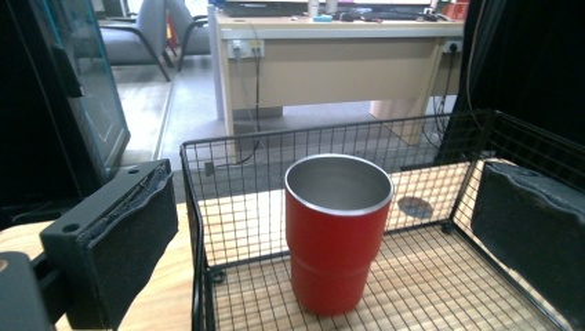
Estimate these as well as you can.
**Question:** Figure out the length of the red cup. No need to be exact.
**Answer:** Around 144 millimetres.

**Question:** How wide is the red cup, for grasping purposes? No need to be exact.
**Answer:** Around 76 millimetres.

